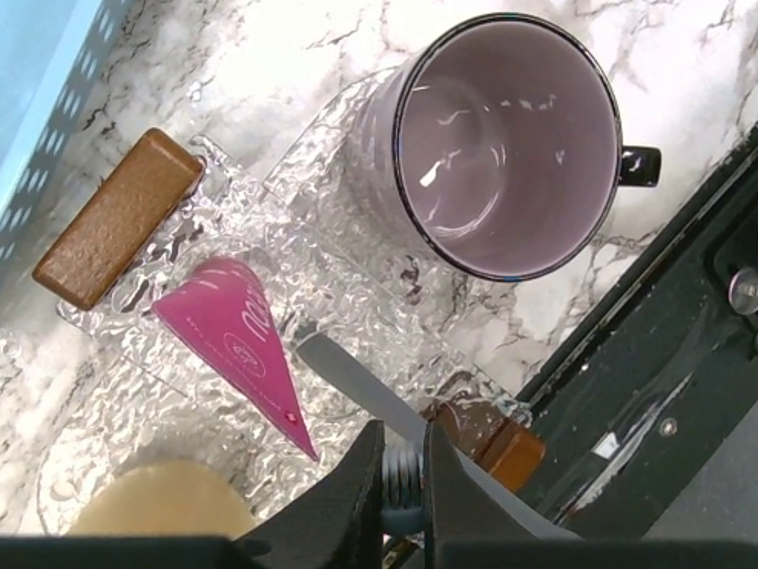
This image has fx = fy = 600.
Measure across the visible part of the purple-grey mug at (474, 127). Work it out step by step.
True size: about 8.9 cm
Edges: (414, 57), (579, 249)
Apparent size = sqrt((579 - 414)^2 + (249 - 57)^2) = 253 px
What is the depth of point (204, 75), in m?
0.248
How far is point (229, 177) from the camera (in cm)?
20.0
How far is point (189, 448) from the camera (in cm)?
28.1
